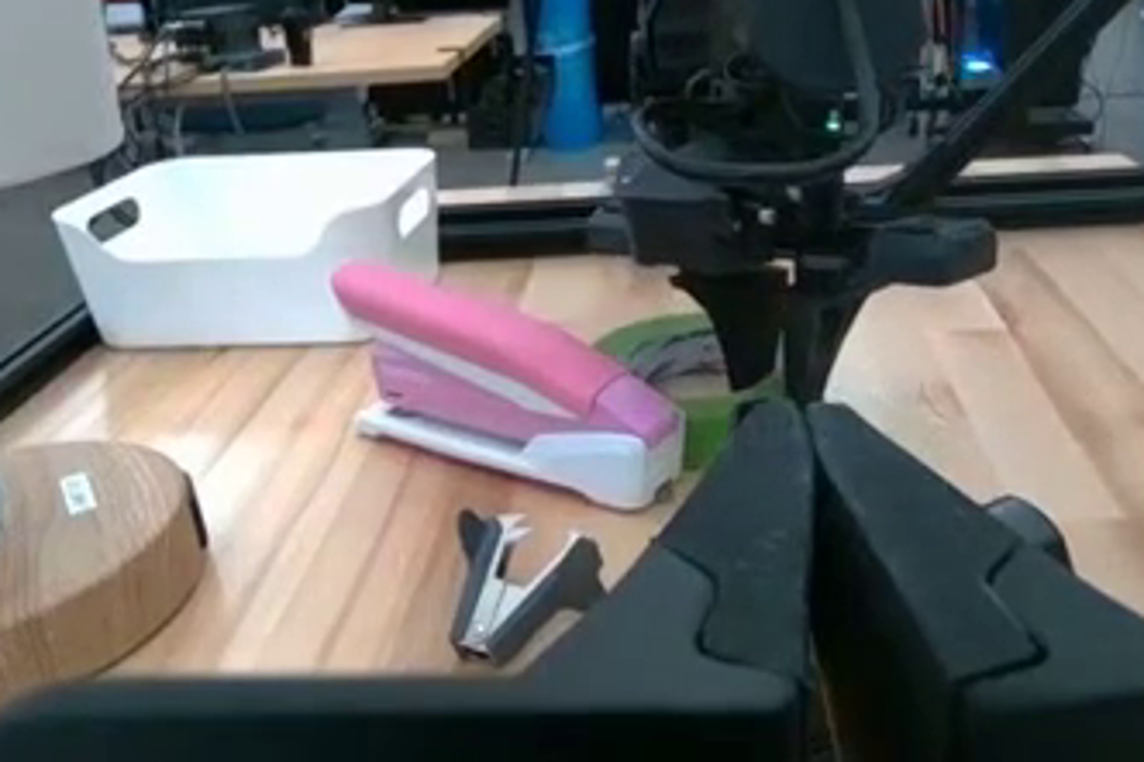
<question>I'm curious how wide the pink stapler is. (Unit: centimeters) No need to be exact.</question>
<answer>7 cm.</answer>
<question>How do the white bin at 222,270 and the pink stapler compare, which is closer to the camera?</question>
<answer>The pink stapler.</answer>
